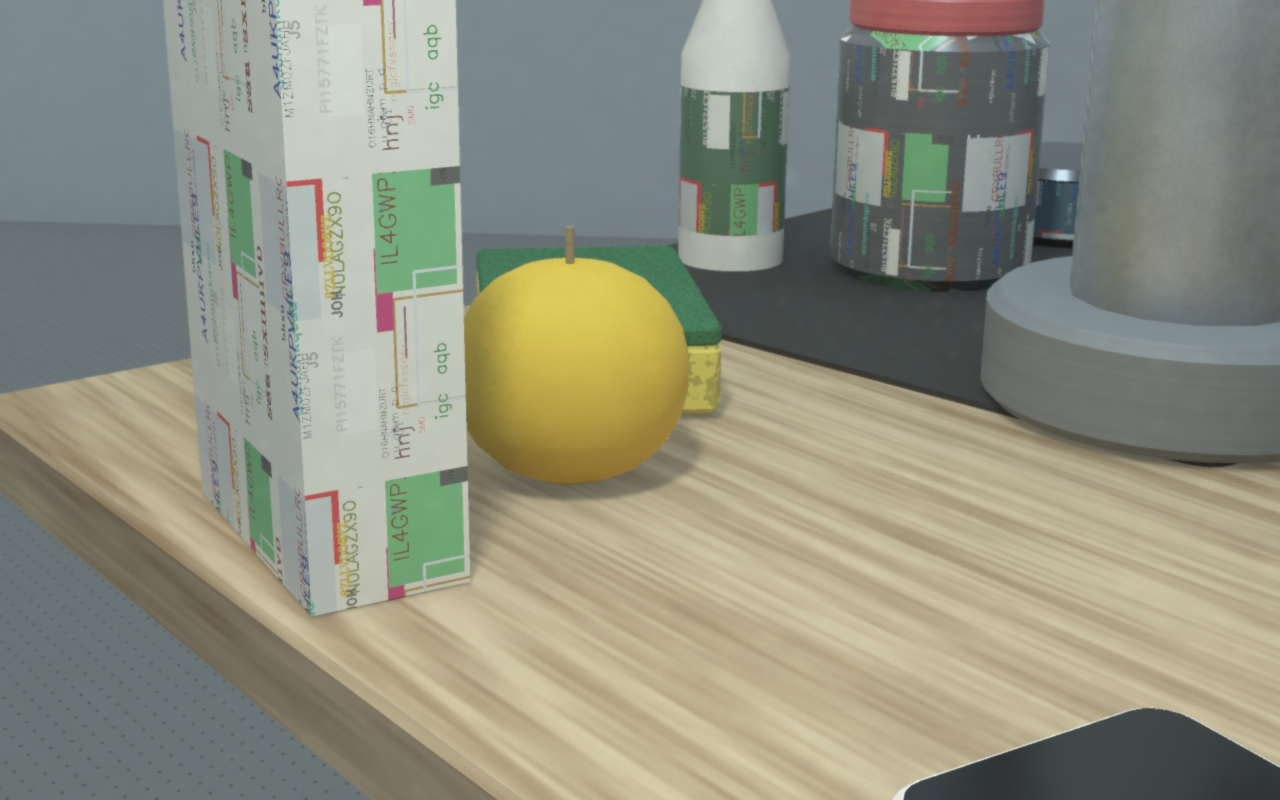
**Question:** Can you tell how far the spot at [673, 232] is from the camera?
**Answer:** 3827 mm

**Question:** Camera distance of the jar at pixel [938, 141]?
**Answer:** 643 mm

**Question:** The spot at [1257, 797] to the jar at pixel [938, 141], how far?
**Answer:** 383 mm

**Question:** depth of the spot at [219, 69] relative to the spot at [1257, 797], how much more
**Answer:** 82 mm

**Question:** Let me know the depth of the spot at [779, 429].
**Answer:** 515 mm

